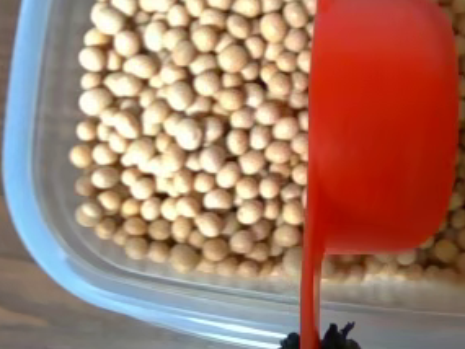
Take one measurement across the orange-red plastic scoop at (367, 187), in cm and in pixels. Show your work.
True span: about 2.9 cm
Opposite edges: (307, 185), (450, 190)
Span in the image = sqrt((450 - 307)^2 + (190 - 185)^2) = 143 px
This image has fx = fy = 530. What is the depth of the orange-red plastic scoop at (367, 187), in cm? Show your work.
Depth = focal length * true span / span in the image = 530 * 2.9 / 143 = 10.7 cm
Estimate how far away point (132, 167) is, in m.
0.15
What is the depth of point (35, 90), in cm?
13.9
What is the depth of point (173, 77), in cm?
14.3
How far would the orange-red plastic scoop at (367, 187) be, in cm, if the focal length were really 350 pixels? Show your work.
Depth = focal length * true span / span in the image = 350 * 2.9 / 143 = 7.1 cm
